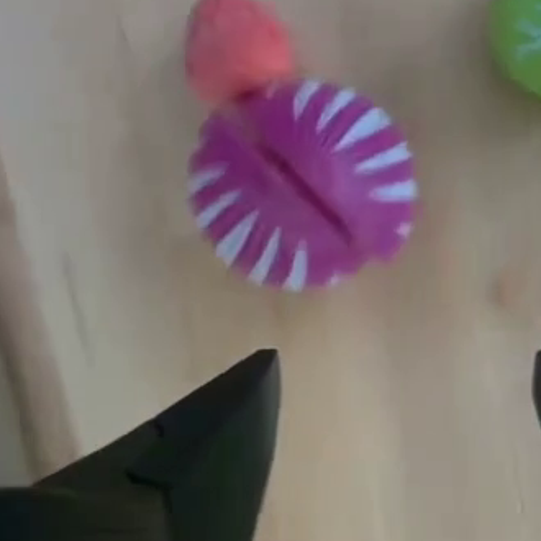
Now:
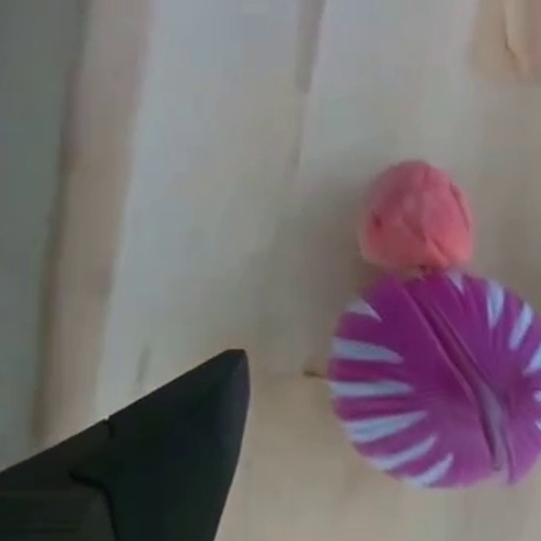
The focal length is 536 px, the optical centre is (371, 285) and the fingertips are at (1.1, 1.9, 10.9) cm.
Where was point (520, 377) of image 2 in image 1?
[333, 155]
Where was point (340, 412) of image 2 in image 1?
[210, 239]
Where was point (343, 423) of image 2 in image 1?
[216, 249]
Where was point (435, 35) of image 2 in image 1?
out of view
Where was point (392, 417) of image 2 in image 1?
[238, 226]
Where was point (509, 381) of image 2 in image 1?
[322, 161]
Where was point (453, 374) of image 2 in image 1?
[263, 169]
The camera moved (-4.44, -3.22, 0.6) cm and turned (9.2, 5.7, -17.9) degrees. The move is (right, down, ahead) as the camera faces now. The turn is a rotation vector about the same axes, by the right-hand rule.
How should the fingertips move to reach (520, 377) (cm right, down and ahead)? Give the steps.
Same point in image 1: (333, 155)
Lens distortion: small
With the camera's turn undone = (333, 155) rotated by (-9.2, -5.7, 17.9) degrees = (309, 228)
Parallax in x = 309 − 520 = -211 px
Pixels from centre = 309 − 371 = -62 px
Depth = (focal length × move right − pixels from centre × move ahead) / parallax = (536 × (-4.44) − (-62) × 0.6) / (-211) = (-2379.84 − (-37.2)) / (-211) = -2342.64 / (-211) = 11.1 cm
Right of the camera = (x − centre x) × depth / focal length = (520 − 371) × 11.1 / 536 = 3.1 cm
Down from the camera = (y − centre y) × depth / focal length = (377 − 285) × 11.1 / 536 = 1.9 cm
Offset = (right, down, depth) − fingertips = (3.1, 1.9, 11.1) − (1.1, 1.9, 10.9) = (2.0, 0.0, 0.2) cm
Between the fingers? maybe
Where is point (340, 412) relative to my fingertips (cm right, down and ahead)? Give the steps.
Same point in image 1: (210, 239)
Lens distortion: small
With the camera's turn undone = (210, 239) rotated by (-9.2, -5.7, 17.9) degrees = (162, 267)
Parallax in x = 162 − 340 = -178 px
Pixels from centre = 162 − 371 = -209 px
Depth = (focal length × move right − pixels from centre × move ahead) / parallax = (536 × (-4.44) − (-209) × 0.6) / (-178) = (-2379.84 − (-125.4)) / (-178) = -2254.44 / (-178) = 12.7 cm
Right of the camera = (x − centre x) × depth / focal length = (340 − 371) × 12.7 / 536 = -0.7 cm
Down from the camera = (y − centre y) × depth / focal length = (412 − 285) × 12.7 / 536 = 3.0 cm
Offset = (right, down, depth) − fingertips = (-0.7, 3.0, 12.7) − (1.1, 1.9, 10.9) = (-1.8, 1.1, 1.8) cm
Between the fingers? maybe
